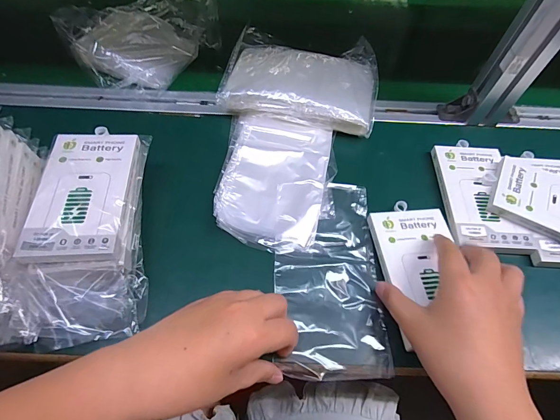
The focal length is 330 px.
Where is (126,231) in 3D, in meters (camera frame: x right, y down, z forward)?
(-0.138, 0.019, 0.295)

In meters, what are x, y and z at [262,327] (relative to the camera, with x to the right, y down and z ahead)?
(-0.012, 0.083, 0.231)

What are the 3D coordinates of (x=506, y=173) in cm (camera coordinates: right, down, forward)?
(24.8, -4.0, 35.8)

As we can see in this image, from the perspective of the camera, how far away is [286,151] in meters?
0.386

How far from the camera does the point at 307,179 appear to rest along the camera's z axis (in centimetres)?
36.9

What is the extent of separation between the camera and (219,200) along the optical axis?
1.135ft

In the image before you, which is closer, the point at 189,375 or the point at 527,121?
the point at 189,375

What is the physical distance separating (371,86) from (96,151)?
32.5cm

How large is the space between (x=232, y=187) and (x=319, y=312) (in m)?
0.159

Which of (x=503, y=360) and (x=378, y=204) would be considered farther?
(x=378, y=204)

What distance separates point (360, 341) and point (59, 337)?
25.6 centimetres

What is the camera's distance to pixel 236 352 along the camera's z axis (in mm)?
217

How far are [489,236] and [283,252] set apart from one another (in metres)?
0.210

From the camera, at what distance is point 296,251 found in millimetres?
329

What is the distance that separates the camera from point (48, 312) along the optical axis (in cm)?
26.5

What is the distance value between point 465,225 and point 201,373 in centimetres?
28.9

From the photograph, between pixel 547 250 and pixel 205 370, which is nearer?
pixel 205 370

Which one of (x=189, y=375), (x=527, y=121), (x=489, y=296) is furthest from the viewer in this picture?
(x=527, y=121)

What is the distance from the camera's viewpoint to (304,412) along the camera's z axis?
1.243 ft

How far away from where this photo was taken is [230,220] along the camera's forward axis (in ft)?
1.094

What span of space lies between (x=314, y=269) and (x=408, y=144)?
214mm

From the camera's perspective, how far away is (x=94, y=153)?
0.320 metres

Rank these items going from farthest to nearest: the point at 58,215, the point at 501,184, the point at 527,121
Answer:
the point at 527,121 > the point at 501,184 > the point at 58,215
